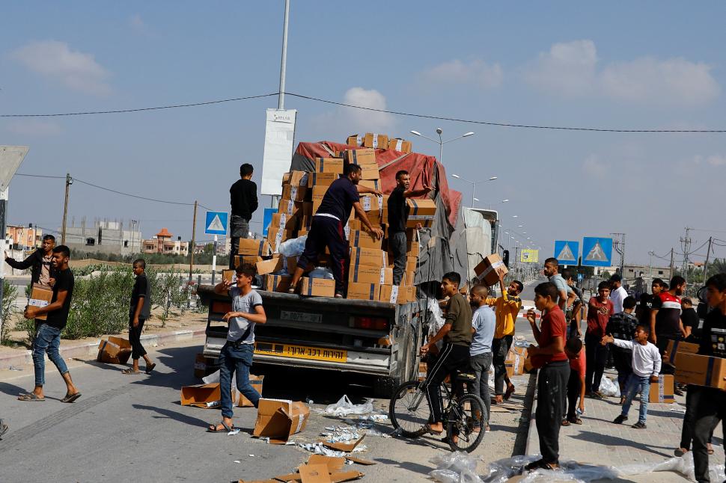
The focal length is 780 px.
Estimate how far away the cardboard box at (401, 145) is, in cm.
1288.3
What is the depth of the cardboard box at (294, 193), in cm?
1113.3
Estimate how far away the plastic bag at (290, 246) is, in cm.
1035.9
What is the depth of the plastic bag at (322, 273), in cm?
974.2
